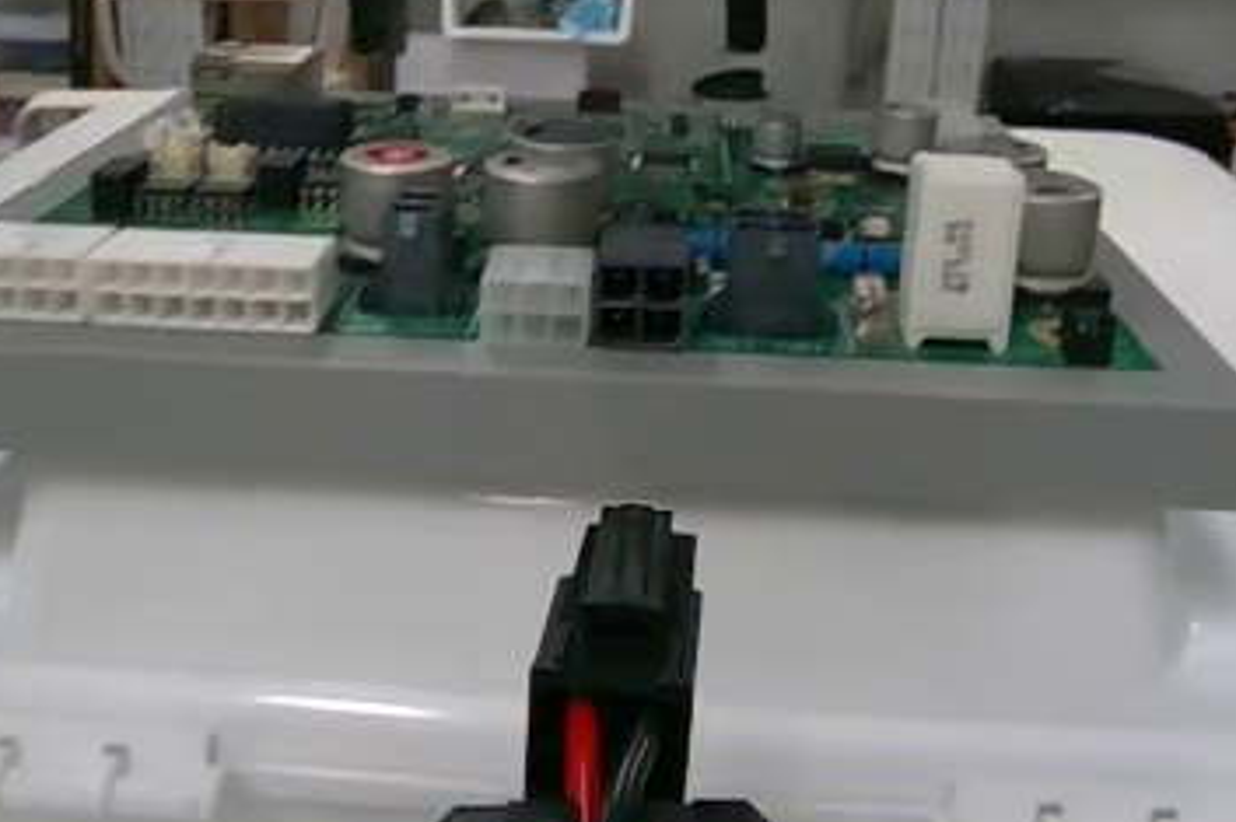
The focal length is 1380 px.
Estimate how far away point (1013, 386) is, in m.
0.183
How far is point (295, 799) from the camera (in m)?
0.201
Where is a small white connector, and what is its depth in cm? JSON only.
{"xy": [516, 295], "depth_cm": 18.9}
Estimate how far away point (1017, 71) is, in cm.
294.5
